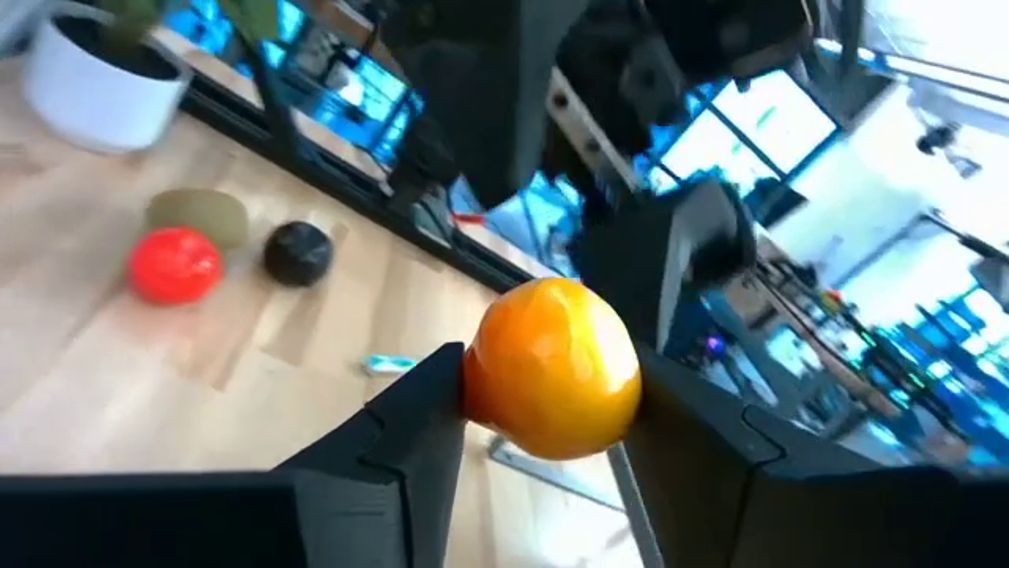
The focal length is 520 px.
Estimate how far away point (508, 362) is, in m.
0.082
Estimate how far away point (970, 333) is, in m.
3.419
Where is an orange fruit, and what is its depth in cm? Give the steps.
Position in the image: (552, 373)
Edge pixels: (481, 325), (634, 415)
Apparent size = sqrt((634 - 481)^2 + (415 - 325)^2) = 178 px
Physical size: about 2.9 cm
Distance = focal length * physical size / apparent size = 520 * 2.9 / 178 = 8.5 cm
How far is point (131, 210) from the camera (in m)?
0.398
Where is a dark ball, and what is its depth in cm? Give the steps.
Position in the image: (300, 245)
Edge pixels: (269, 240), (326, 269)
Apparent size = sqrt((326 - 269)^2 + (269 - 240)^2) = 64 px
Physical size: about 5.3 cm
Distance = focal length * physical size / apparent size = 520 * 5.3 / 64 = 43.1 cm
